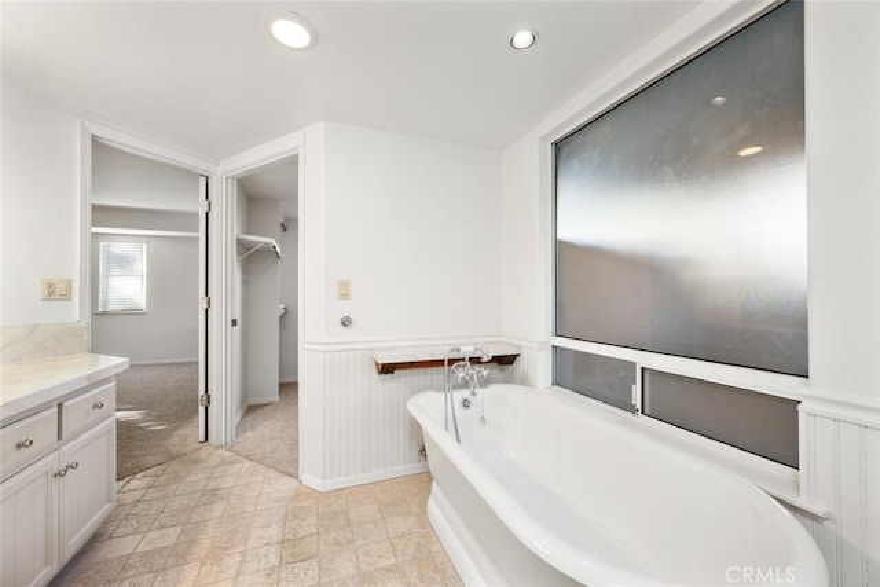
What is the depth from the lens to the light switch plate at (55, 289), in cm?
178.6
